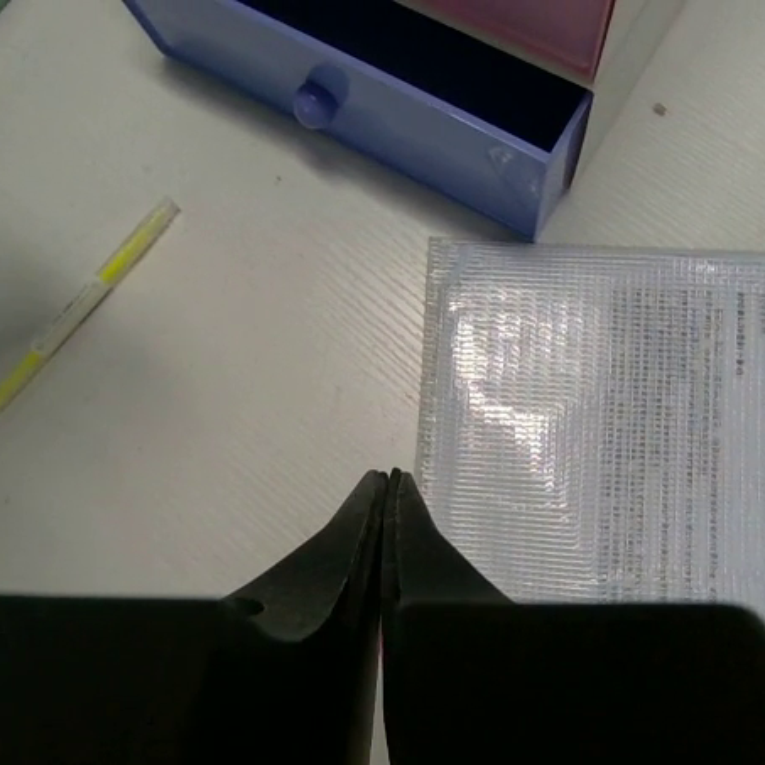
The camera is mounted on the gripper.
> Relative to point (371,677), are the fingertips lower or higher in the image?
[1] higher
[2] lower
[1]
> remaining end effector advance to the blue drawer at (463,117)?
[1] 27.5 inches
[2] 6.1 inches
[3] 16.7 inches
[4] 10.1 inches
[2]
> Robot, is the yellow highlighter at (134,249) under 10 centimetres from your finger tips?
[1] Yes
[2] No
[2]
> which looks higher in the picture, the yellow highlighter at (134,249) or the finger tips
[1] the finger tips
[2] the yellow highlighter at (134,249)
[2]
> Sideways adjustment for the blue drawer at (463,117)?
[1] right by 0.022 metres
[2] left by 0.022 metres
[1]
